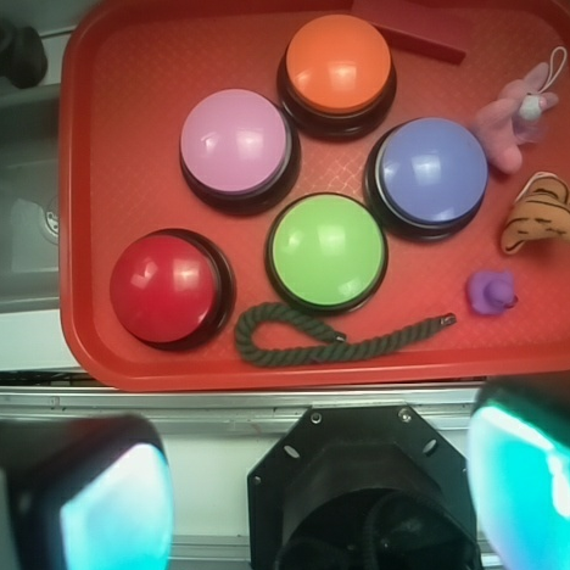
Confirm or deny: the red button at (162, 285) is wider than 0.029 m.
Yes.
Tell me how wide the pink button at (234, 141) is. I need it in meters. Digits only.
0.074
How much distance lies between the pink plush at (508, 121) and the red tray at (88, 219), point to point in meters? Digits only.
0.308
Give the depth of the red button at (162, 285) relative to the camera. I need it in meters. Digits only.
0.259
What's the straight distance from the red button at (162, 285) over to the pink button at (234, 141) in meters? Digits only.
0.106
